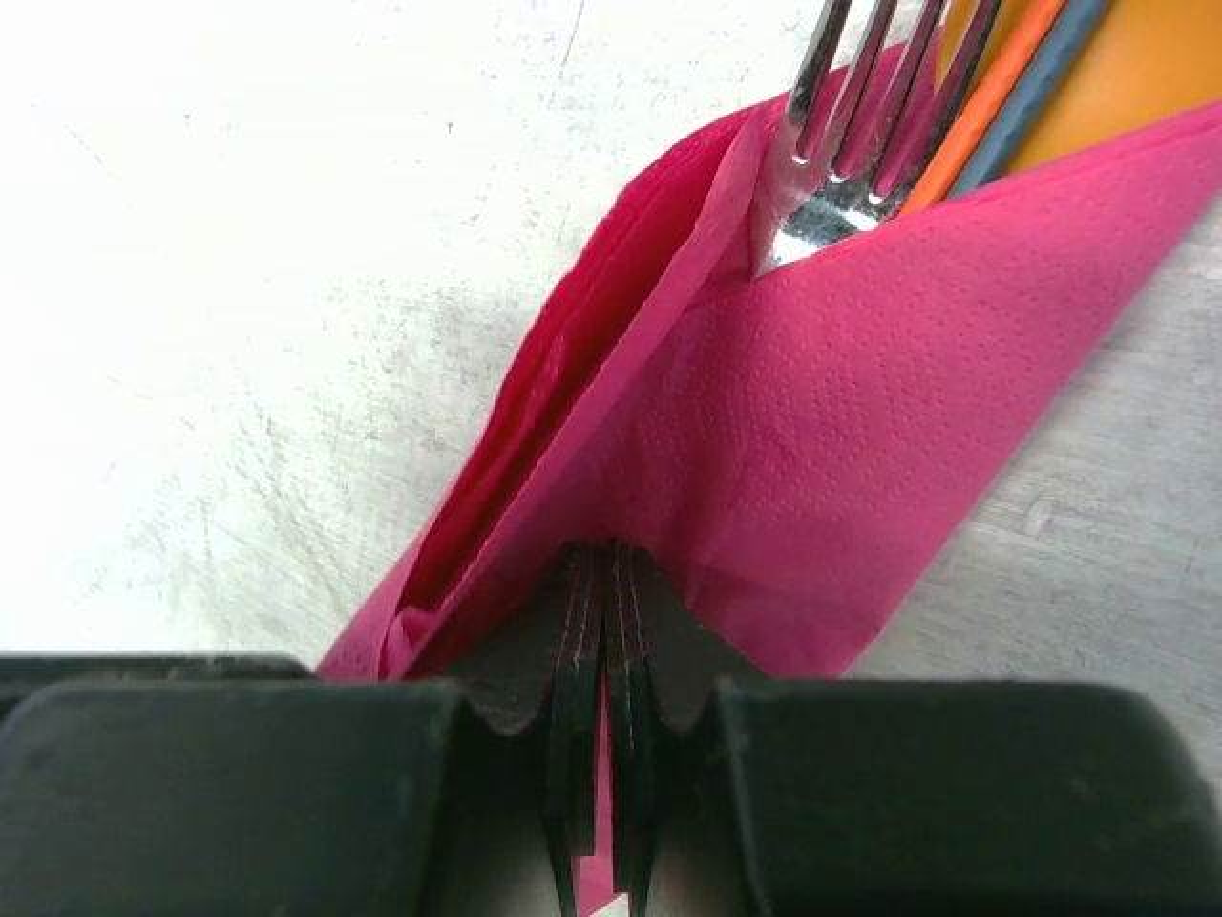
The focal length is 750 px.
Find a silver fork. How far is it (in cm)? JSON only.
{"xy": [850, 151], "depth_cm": 12.2}
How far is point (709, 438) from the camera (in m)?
0.132
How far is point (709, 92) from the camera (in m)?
0.138
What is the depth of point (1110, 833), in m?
0.029
